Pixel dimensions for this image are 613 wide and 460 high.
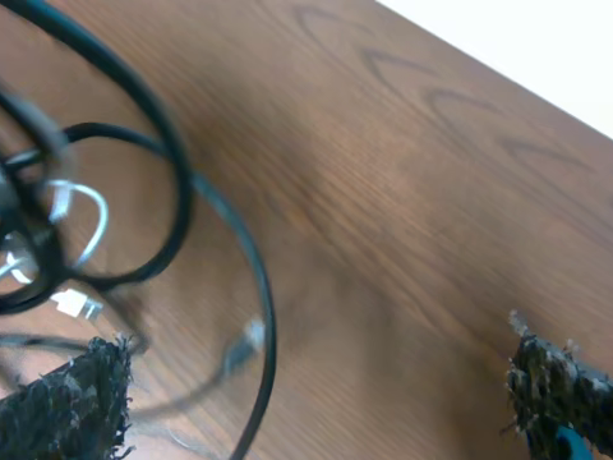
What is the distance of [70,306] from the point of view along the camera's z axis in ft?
1.083

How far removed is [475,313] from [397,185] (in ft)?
0.473

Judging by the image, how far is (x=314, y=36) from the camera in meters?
0.511

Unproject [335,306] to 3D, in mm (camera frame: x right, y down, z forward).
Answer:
(25, 65, 358)

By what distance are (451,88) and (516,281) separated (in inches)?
9.73

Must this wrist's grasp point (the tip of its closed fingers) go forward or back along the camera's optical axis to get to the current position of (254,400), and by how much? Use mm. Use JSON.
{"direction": "forward", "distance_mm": 221}

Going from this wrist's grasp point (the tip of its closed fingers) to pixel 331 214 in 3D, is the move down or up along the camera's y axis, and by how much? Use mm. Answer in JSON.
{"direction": "up", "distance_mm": 50}

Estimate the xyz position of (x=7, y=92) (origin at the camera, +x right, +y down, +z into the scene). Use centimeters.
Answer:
(-30.2, -13.9, 41.5)

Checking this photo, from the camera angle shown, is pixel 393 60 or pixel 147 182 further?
pixel 393 60

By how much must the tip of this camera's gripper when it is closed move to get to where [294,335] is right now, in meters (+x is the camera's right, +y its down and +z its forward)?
(-0.010, 0.052, 0.247)

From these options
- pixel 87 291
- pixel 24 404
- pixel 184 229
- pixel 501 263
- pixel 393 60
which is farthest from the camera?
pixel 393 60

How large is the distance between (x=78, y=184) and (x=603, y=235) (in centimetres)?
52.5

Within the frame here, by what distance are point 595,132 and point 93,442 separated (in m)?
0.595

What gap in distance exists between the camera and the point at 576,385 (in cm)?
7.1

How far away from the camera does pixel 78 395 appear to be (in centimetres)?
7.6

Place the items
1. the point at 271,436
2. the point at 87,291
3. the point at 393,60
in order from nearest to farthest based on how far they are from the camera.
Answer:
the point at 271,436, the point at 87,291, the point at 393,60

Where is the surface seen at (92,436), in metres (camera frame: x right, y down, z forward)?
(-0.043, 0.042, 0.083)

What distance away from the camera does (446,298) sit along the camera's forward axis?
0.374m

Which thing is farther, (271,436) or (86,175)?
(86,175)

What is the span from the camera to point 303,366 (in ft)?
1.090

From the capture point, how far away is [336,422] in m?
0.316

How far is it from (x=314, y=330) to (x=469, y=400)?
138 millimetres

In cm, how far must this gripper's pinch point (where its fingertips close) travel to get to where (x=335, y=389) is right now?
25.1

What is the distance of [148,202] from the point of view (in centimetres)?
38.0

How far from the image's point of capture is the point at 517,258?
403 millimetres

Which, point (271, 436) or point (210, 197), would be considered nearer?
point (271, 436)

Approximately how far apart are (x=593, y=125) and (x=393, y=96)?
0.816 ft
